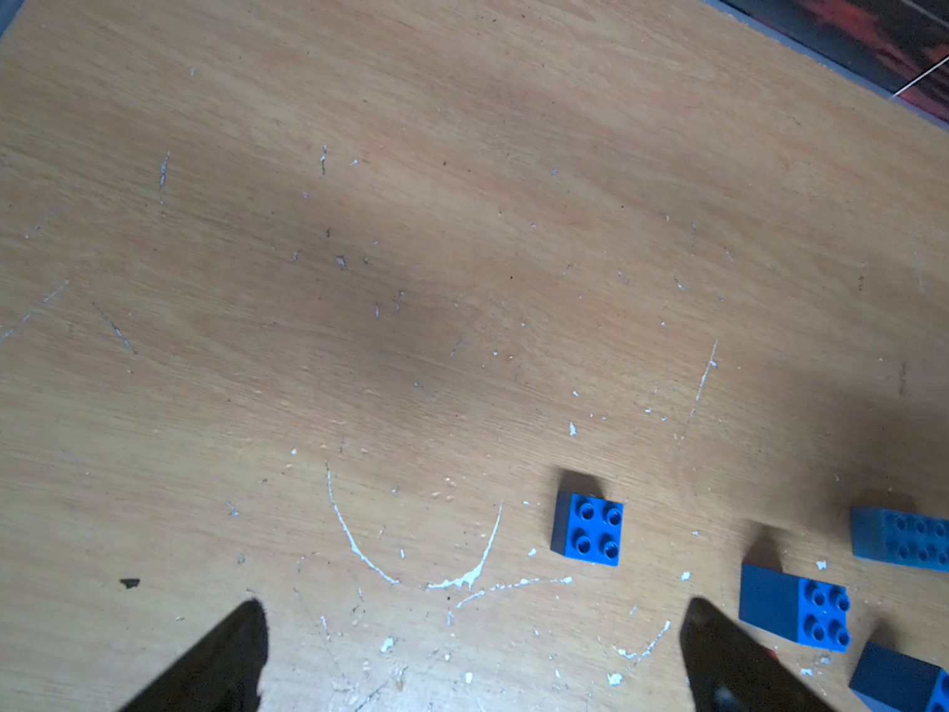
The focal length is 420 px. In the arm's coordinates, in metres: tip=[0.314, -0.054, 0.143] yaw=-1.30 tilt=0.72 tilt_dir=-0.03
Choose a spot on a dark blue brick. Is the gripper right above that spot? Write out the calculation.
Dark blue brick: at (586, 534)
Spot straight below the gripper: (400, 536)
Offset right in the picture: about 0.100 m
Offset up in the picture: about 0.000 m
Picture right, in the arm's axes = (cos(yaw), sin(yaw)) = (cos(-1.30), sin(-1.30)) = (0.267, -0.964)
Picture up, in the arm's axes = (-sin(yaw), cos(yaw)) = (0.964, 0.267)
Move = offset right * picture right + offset up * picture up = 0.100 * (0.267, -0.964) + 0.000 * (0.964, 0.267) = (0.027, -0.096) m
Goal = tip + move = (0.314, -0.054) + (0.027, -0.096) = (0.341, -0.150) m
Length of the move = sqrt(0.027^2 + (-0.096)^2) = 0.100 m
Lined up (within 0.02 m)? 0.100 >= 0.02, so no
